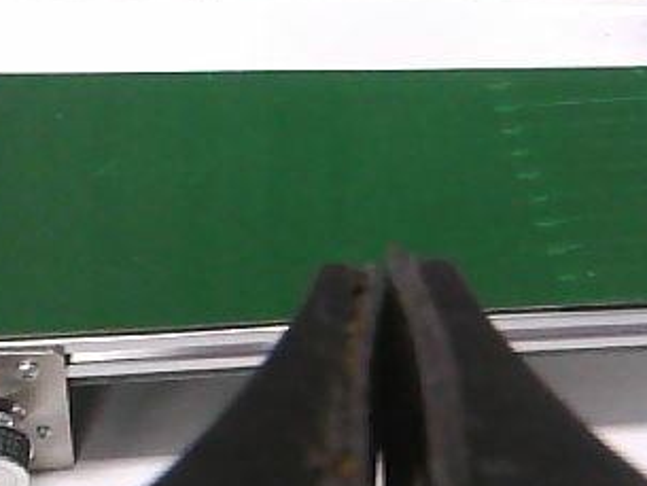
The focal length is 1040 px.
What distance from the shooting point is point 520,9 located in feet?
2.144

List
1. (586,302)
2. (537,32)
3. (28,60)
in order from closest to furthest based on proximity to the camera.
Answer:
1. (586,302)
2. (28,60)
3. (537,32)

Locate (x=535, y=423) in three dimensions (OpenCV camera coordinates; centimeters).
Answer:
(1.7, 1.4, 8.5)

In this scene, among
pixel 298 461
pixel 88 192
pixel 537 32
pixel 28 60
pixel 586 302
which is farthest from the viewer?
pixel 537 32

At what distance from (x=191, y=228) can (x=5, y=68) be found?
23.4cm

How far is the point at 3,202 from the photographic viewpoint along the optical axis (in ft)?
1.354

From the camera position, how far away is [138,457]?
16.55 inches

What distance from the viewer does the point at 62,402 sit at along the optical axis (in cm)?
38.6

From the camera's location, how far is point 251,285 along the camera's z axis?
0.389 meters

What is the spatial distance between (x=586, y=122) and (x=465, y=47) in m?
0.171

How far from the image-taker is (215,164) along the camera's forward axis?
43.4 centimetres

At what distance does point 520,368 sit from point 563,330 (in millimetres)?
305

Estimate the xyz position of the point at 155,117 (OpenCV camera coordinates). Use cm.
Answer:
(-7.3, -5.4, 45.2)

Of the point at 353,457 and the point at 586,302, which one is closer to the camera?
the point at 353,457

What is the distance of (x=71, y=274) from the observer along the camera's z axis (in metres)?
0.388

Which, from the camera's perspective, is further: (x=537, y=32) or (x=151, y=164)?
(x=537, y=32)

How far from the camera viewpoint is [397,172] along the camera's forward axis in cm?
43.4

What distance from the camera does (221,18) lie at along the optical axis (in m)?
0.630

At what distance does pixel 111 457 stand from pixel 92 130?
0.431 feet

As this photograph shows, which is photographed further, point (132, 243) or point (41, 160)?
point (41, 160)

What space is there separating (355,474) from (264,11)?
581 mm

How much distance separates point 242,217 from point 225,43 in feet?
0.743

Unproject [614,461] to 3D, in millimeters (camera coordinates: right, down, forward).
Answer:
(21, 16, 78)
